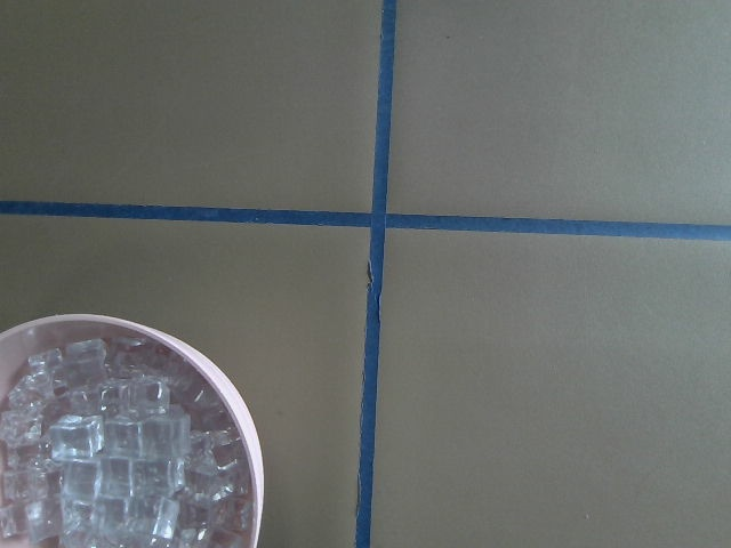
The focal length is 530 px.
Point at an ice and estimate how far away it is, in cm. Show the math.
Position in the image: (77, 436)
Edge pixels: (51, 438), (103, 434)
Size in the image = √((103 − 51)² + (438 − 434)²) = 52 px
Actual size ≈ 3.3 cm
Distance from the camera = focal length × actual size / size in the image = 530 × 3.3 / 52 = 33.6 cm
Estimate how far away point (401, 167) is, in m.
0.38
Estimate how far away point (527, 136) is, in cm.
37.2
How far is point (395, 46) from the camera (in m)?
0.38
